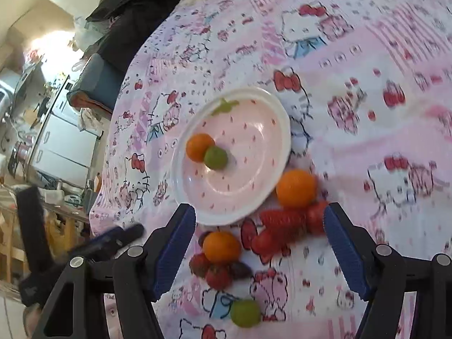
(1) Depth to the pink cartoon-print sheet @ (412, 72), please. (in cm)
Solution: In this image, the depth of the pink cartoon-print sheet @ (412, 72) is roughly 19.1 cm.
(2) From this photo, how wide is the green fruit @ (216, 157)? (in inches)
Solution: Measured across, the green fruit @ (216, 157) comes to 1.4 in.
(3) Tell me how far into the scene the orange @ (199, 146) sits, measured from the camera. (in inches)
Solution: In camera coordinates, the orange @ (199, 146) has a depth of 12.0 in.
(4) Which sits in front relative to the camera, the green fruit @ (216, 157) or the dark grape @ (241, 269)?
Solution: When the green fruit @ (216, 157) and the dark grape @ (241, 269) are compared by distance to the camera, the closer is the dark grape.
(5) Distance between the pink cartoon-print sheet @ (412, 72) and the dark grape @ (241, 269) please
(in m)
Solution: As the crow flies, the pink cartoon-print sheet @ (412, 72) to the dark grape @ (241, 269) is 0.285 m.
